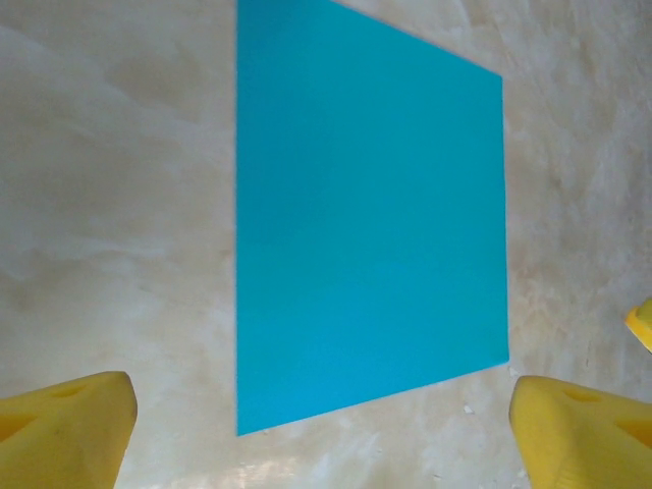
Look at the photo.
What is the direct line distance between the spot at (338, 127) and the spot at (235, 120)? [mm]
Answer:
53 mm.
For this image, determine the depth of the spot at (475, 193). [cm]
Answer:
25.5 cm.
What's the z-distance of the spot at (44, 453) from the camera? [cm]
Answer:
6.6 cm.
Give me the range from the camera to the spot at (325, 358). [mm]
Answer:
186 mm.
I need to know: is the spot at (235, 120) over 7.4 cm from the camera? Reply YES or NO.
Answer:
YES.
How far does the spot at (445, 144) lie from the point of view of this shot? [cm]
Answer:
23.9 cm.
